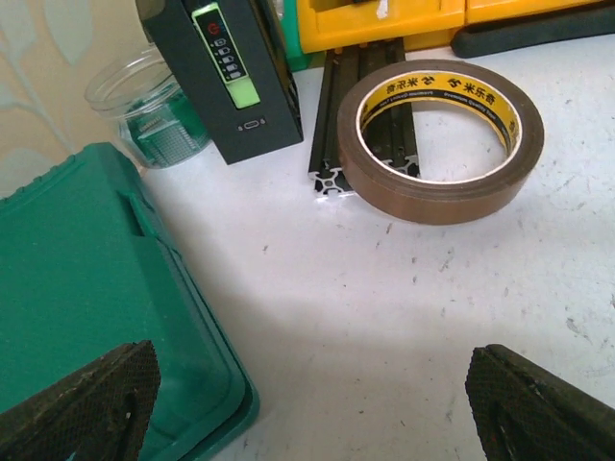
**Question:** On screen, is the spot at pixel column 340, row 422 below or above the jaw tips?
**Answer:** Below

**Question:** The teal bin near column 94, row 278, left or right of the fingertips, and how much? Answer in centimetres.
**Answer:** Left 10.2 cm

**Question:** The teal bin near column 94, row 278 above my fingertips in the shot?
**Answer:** Yes

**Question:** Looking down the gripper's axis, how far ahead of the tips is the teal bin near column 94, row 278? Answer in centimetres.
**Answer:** 7.2 cm

